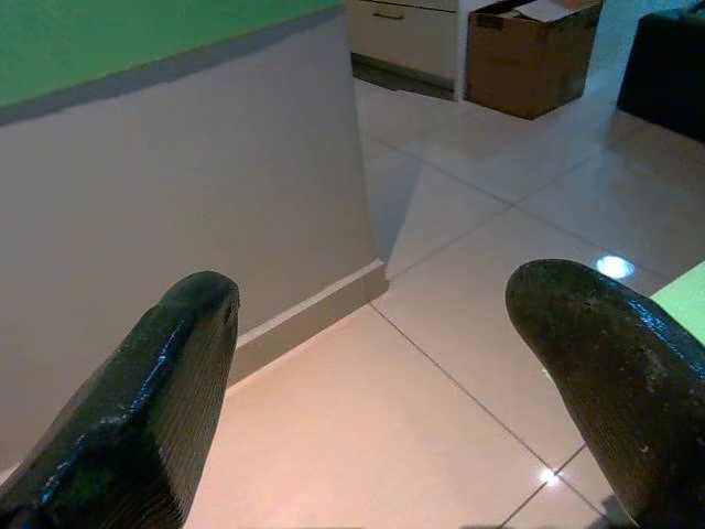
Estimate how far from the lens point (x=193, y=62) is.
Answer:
About 23.2 in
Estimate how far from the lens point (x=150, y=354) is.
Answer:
About 2.6 in
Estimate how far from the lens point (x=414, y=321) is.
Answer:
About 37.3 in
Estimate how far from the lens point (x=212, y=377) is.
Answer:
About 3.3 in
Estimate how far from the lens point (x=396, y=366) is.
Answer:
About 34.8 in
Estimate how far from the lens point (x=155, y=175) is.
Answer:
About 25.1 in
